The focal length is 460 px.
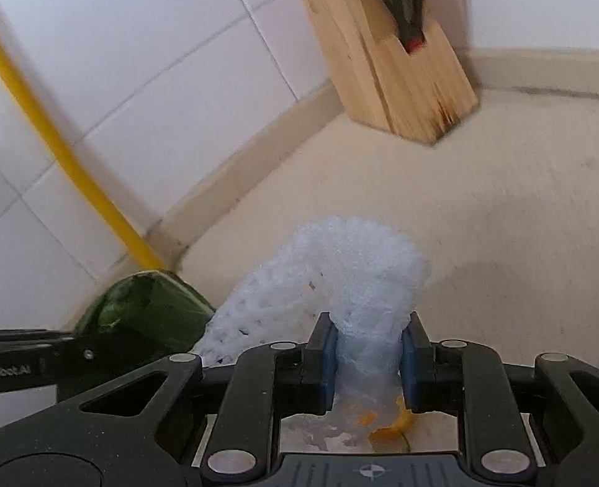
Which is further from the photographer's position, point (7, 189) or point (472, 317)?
point (7, 189)

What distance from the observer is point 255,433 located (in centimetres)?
6.7

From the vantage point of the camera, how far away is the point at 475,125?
0.415m

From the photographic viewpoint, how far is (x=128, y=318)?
240 mm

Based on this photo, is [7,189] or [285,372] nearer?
[285,372]

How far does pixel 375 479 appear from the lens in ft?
0.180

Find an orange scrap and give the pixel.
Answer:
[391,422]

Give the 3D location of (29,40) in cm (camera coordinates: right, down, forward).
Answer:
(-28.4, -19.7, 38.3)

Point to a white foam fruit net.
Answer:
(354,289)

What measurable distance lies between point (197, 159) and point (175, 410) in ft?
1.545

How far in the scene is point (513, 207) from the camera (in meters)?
0.315

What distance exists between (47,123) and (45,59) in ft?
0.219

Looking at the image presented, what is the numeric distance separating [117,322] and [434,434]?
180mm

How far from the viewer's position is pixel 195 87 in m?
0.496

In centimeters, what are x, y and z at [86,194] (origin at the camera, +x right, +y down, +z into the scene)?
(-22.3, -4.8, 44.5)

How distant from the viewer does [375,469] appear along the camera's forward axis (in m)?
0.057

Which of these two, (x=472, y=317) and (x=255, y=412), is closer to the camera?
(x=255, y=412)

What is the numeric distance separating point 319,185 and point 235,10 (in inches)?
9.20

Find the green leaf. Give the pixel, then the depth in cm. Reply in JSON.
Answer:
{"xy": [149, 314], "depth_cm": 24.0}

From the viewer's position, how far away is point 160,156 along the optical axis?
1.631 ft
